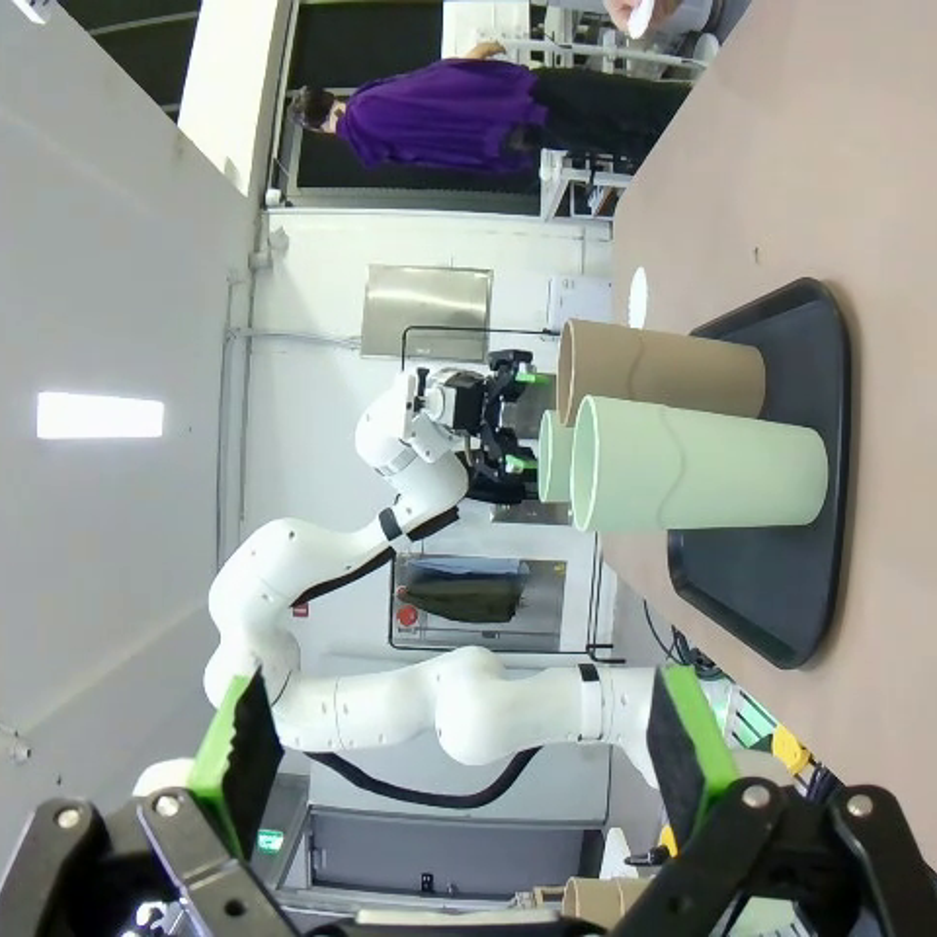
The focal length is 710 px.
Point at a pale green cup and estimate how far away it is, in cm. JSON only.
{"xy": [652, 467], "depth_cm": 40.1}
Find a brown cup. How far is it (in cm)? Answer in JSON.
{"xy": [684, 371], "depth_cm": 50.7}
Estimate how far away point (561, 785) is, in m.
4.224
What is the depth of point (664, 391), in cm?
50.8
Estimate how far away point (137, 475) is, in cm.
314.3
